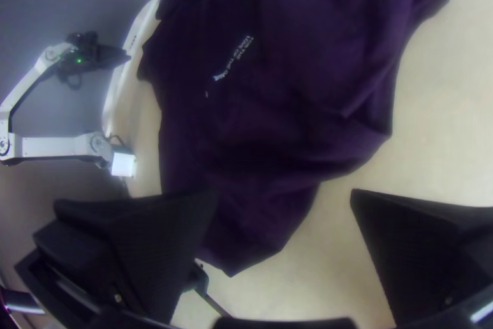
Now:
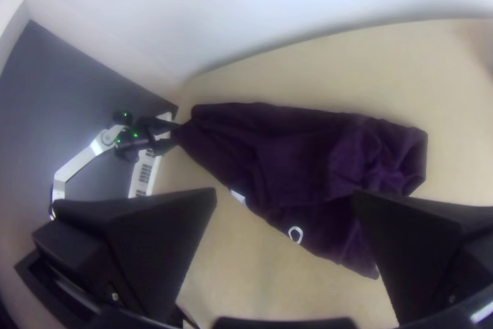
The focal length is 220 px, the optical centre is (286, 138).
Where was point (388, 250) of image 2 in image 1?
on the gripper
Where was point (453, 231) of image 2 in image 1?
on the gripper
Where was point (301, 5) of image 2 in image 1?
out of view
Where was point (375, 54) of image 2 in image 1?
out of view
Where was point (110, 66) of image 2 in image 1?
out of view
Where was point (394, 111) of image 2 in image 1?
out of view
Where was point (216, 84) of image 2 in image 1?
out of view
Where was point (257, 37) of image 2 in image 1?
out of view
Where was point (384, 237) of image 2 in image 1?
on the gripper
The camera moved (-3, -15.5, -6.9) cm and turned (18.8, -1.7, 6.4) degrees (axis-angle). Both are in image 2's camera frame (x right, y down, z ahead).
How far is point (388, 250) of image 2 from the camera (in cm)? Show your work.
Match in image 1: it moves with the camera, so can't triangulate
Depth by eye ≈ 7.0 cm
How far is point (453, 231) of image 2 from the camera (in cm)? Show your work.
Match in image 1: it moves with the camera, so can't triangulate
Depth by eye ≈ 3.9 cm
